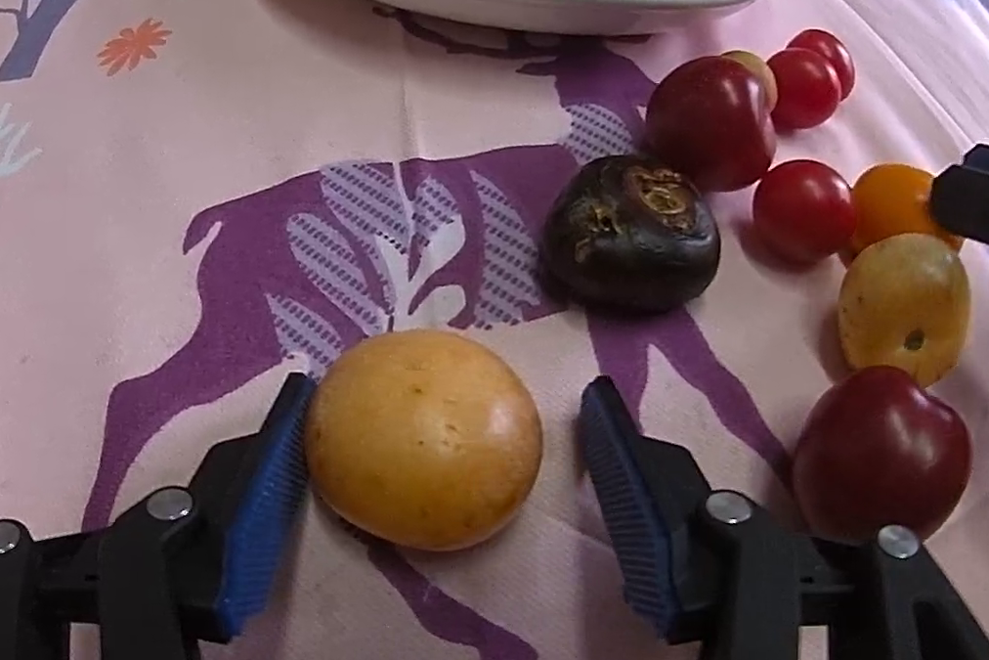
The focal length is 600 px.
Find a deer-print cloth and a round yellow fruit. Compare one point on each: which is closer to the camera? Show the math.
Deer-print cloth: at (104, 170), depth ≈ 16.6 cm
Round yellow fruit: at (423, 430), depth ≈ 9.5 cm
Compare the depths: 9.5 < 16.6
Answer: round yellow fruit
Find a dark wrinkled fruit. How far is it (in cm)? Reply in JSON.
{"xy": [630, 237], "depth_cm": 13.1}
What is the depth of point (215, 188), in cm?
16.2
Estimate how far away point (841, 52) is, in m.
0.190
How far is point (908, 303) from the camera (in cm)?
11.7
